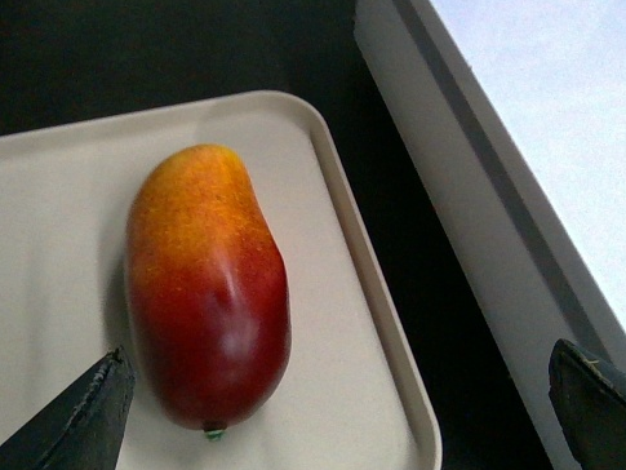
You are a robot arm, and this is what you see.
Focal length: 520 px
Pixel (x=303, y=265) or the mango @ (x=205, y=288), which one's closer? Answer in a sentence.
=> In this photo, of the mango @ (x=205, y=288) and pixel (x=303, y=265), the one closer to the camera is the mango @ (x=205, y=288).
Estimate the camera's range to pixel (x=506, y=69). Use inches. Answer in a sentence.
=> Pixel (x=506, y=69) has a depth from the camera of 7.4 inches.
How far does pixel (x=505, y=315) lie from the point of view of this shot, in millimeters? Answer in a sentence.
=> Pixel (x=505, y=315) sits 185 millimeters from the camera.
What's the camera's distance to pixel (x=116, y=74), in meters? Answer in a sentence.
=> Pixel (x=116, y=74) has a depth from the camera of 0.306 meters.
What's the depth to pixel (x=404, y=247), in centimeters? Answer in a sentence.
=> Measured from the camera, pixel (x=404, y=247) is 24.9 centimeters away.
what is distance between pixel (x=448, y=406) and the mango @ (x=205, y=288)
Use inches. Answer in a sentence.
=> Taking depth into account, pixel (x=448, y=406) and the mango @ (x=205, y=288) are 4.4 inches apart.
